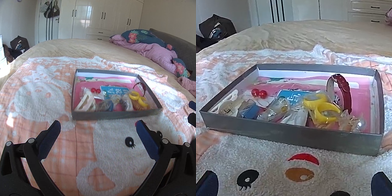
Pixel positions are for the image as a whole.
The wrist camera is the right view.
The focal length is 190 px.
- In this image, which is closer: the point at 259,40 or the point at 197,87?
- The point at 197,87
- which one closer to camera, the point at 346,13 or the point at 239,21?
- The point at 346,13
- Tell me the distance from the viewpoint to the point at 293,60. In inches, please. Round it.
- Approximately 24 in
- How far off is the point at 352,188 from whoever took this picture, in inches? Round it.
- Approximately 8 in
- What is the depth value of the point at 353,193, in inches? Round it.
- Approximately 7 in
